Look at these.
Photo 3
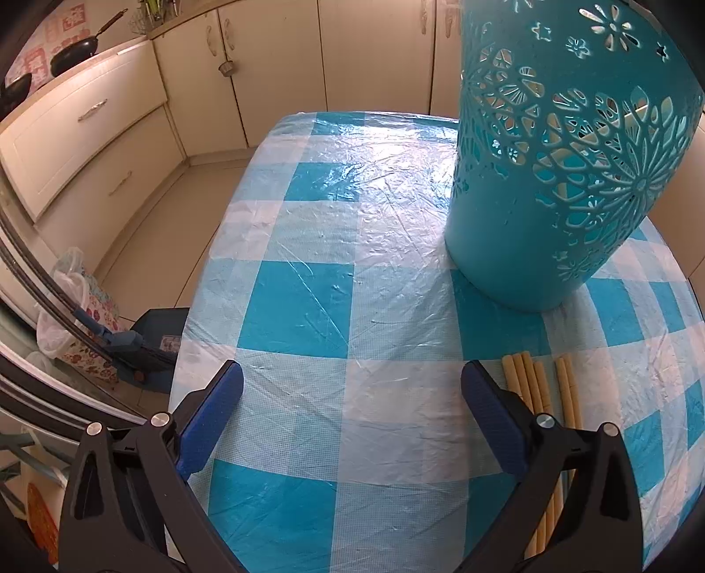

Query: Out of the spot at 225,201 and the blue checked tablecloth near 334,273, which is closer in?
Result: blue checked tablecloth near 334,273
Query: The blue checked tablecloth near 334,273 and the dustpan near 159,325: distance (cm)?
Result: 68.2
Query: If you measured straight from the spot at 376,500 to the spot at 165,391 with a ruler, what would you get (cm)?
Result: 61.4
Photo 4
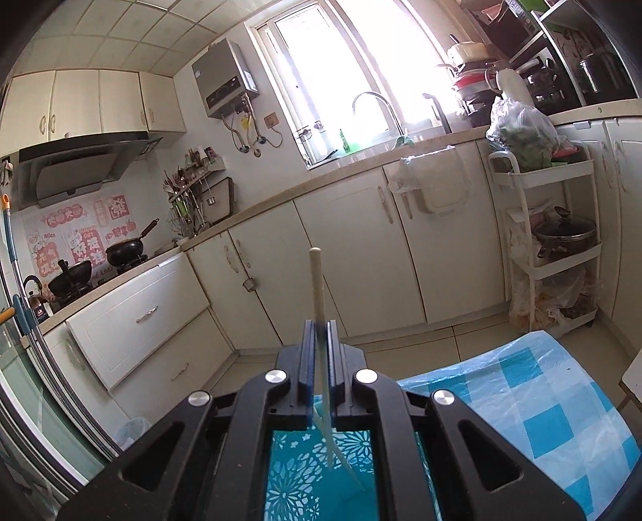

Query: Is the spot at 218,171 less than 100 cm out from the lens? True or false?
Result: False.
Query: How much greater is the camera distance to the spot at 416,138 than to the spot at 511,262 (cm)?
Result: 48.5
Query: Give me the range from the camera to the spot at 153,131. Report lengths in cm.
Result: 120.4
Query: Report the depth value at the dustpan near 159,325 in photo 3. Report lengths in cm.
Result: 59.2
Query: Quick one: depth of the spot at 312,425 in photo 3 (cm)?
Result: 10.2
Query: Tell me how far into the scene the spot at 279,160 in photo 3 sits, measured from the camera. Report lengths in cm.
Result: 22.1
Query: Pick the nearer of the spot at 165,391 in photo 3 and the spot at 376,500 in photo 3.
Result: spot at 376,500 in photo 3
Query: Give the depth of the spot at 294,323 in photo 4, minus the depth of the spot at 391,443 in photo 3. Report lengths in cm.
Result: 107.1
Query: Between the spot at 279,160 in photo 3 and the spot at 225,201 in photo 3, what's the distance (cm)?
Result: 81.2
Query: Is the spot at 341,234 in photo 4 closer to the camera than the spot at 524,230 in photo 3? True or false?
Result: False.
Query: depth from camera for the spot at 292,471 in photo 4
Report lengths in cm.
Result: 14.4
